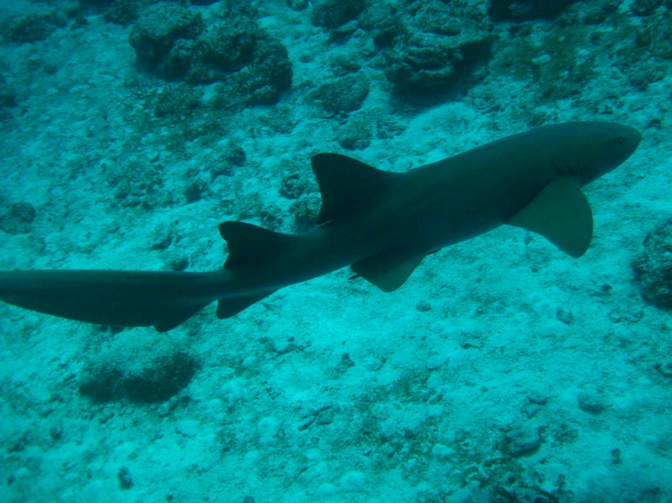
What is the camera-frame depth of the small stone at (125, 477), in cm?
451.6
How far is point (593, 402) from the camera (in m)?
3.346
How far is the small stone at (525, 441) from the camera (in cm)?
329.7
